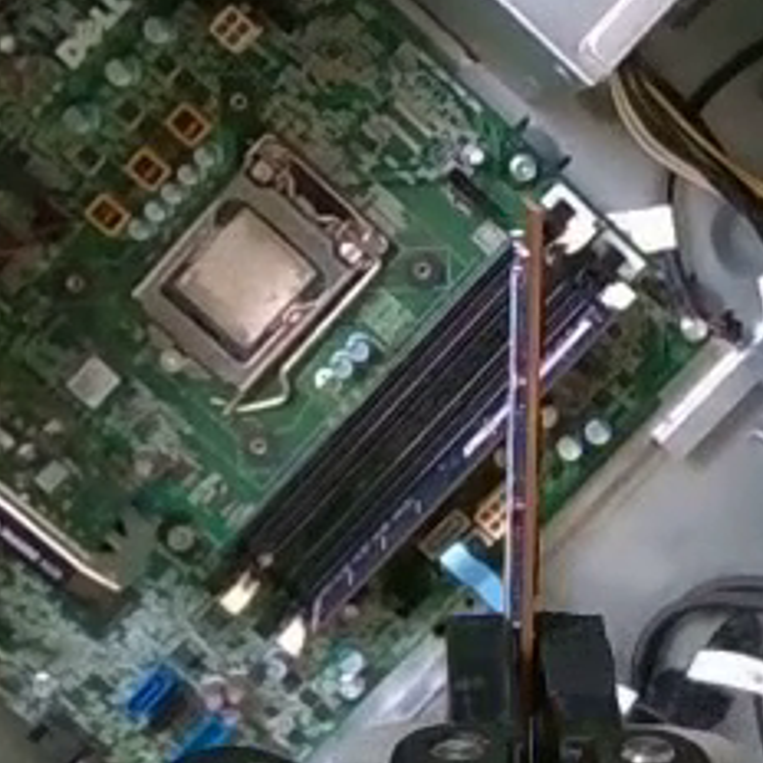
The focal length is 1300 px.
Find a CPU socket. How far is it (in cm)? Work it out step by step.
Pixel: (277, 254)
Endpoints: (191, 356), (332, 187)
Apparent span = √((332 - 191)² + (356 - 187)²) = 220 px
Real span ≈ 6.7 cm
Distance = focal length × real span / apparent span = 1300 × 6.7 / 220 = 39.6 cm
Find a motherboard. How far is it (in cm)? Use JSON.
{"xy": [126, 363], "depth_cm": 40.1}
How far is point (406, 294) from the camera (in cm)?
39.9
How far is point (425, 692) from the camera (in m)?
0.43
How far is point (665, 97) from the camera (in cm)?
38.5
